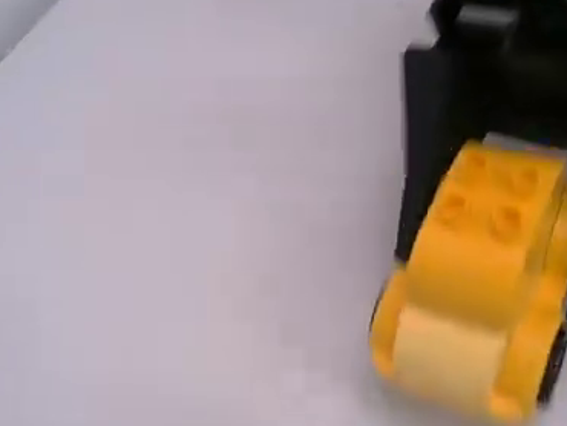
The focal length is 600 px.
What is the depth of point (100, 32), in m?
0.399
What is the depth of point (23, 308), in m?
0.281
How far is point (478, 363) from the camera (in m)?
0.175
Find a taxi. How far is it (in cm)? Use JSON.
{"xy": [478, 282], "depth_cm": 17.0}
